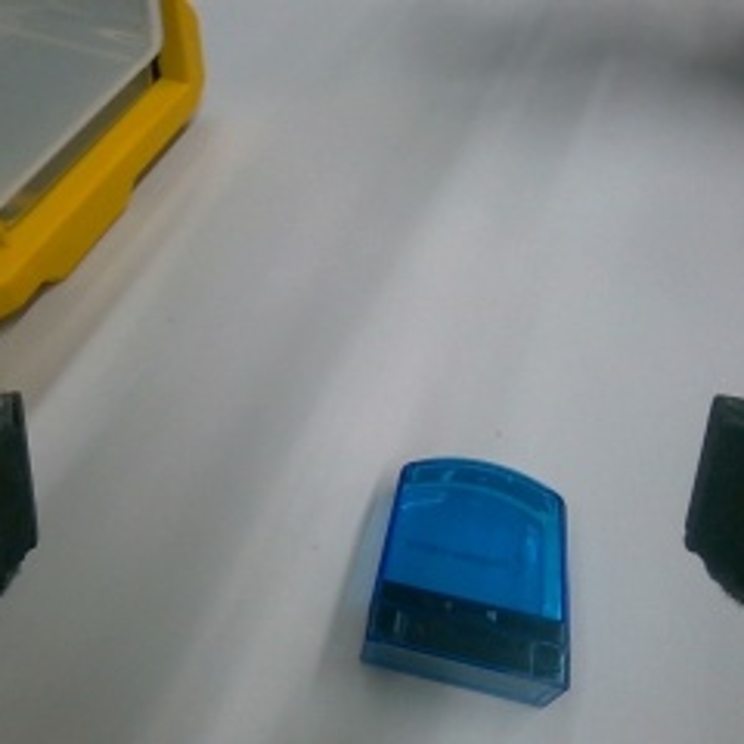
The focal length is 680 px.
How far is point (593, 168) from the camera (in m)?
0.308
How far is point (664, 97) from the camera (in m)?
0.339
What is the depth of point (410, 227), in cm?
28.8
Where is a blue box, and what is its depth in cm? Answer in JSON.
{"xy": [466, 627], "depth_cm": 17.2}
